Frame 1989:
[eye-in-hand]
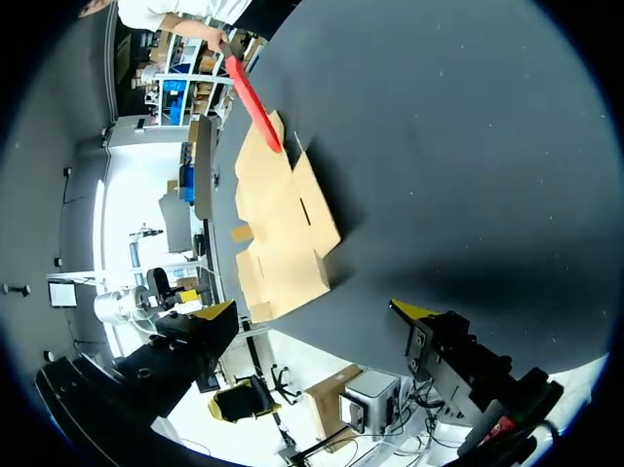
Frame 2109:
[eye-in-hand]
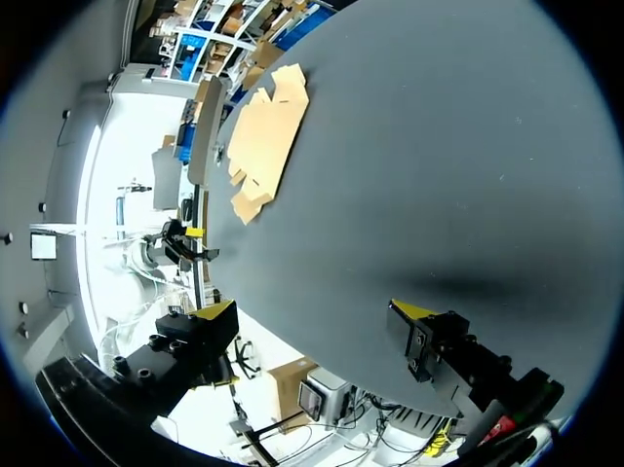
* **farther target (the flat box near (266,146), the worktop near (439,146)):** the flat box
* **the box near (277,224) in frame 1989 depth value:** 32.2 centimetres
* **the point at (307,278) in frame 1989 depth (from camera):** 26.2 centimetres
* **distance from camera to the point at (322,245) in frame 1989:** 23.4 centimetres
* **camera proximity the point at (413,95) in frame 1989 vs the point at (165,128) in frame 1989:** the point at (413,95) in frame 1989
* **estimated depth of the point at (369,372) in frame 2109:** 20.8 centimetres
